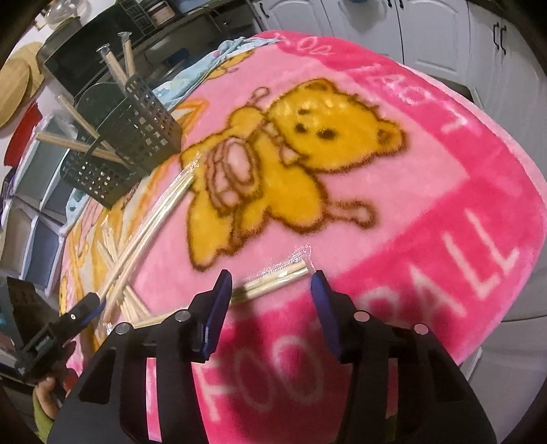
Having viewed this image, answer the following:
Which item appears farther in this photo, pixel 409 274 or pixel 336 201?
pixel 336 201

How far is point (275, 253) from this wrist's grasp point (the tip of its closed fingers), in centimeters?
1.9

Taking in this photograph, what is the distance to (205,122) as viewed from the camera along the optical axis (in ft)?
0.83

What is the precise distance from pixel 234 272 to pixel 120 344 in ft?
0.31

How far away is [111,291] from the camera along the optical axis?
0.17m

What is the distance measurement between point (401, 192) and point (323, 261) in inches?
2.78

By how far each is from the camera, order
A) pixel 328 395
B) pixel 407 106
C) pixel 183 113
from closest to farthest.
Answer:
pixel 328 395
pixel 407 106
pixel 183 113

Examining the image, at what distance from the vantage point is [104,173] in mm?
224

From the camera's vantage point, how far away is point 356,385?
0.142 feet

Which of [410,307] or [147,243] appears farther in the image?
[147,243]

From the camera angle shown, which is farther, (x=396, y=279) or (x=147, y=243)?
(x=147, y=243)

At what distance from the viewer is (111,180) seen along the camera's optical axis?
0.24m

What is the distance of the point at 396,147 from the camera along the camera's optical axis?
134mm

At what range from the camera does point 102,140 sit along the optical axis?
183mm

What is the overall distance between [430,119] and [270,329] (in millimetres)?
216

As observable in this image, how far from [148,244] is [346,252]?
0.19 meters

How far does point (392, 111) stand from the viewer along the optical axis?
150 millimetres

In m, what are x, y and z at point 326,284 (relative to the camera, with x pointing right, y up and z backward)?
(0.027, -0.030, -0.100)

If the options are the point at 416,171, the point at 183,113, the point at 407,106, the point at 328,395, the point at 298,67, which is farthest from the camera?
the point at 183,113

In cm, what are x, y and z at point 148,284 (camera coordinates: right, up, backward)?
(-11.8, -5.8, -17.0)

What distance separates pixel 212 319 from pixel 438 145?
0.19m

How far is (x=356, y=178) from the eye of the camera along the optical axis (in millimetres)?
137

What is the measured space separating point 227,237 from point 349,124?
5.56 inches

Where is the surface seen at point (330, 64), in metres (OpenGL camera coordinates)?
(0.078, 0.214, -0.214)

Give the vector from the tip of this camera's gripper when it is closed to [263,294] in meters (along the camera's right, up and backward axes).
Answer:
(-0.006, -0.008, 0.002)

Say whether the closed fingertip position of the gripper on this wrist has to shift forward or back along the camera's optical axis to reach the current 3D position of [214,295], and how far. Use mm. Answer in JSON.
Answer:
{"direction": "back", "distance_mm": 36}

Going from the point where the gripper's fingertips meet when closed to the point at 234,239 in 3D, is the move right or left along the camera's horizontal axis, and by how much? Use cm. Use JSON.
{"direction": "left", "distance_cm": 2.9}
